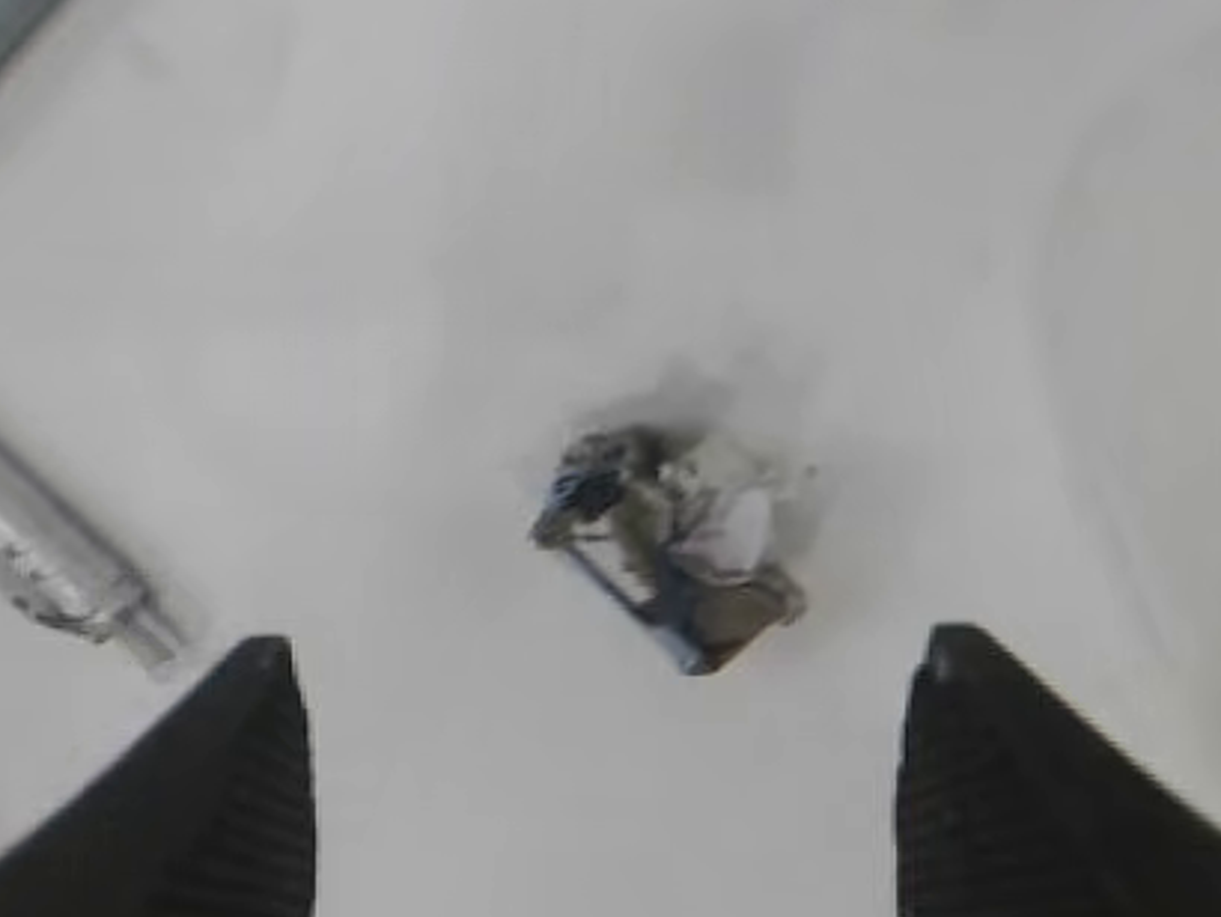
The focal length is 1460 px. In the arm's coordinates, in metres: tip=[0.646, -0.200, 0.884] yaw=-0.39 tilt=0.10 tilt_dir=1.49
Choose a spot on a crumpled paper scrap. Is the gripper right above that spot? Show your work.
Crumpled paper scrap: at (674, 534)
Going straight down, the gripper lands at: (606, 331)
Offset right in the image ≈ 0.009 m
Offset up in the image ≈ -0.022 m
Image right, in the arm's axes = (cos(yaw), sin(yaw)) = (cos(-0.39), sin(-0.39)) = (0.925, -0.380)
Image up, in the arm's axes = (-sin(yaw), cos(yaw)) = (0.380, 0.925)
Move = offset right × image right + offset up × image up = 0.009 × (0.925, -0.380) + (-0.022) × (0.380, 0.925) = (0.000, -0.024) m
Goal = tip + move = (0.646, -0.200) + (0.000, -0.024) = (0.646, -0.224) m
Distance to move = √(0.000² + (-0.024)²) = 0.024 m
Lined up (within 0.02 m)? 0.024 ≥ 0.02, so no
